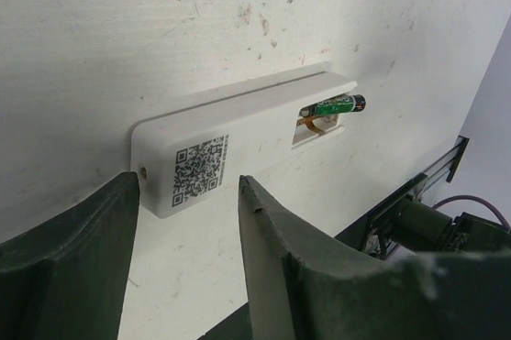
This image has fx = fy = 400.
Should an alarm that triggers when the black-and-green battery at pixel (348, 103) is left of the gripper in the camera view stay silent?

yes

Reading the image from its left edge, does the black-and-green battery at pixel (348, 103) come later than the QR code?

yes

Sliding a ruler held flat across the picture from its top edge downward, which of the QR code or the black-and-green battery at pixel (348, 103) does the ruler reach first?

the black-and-green battery

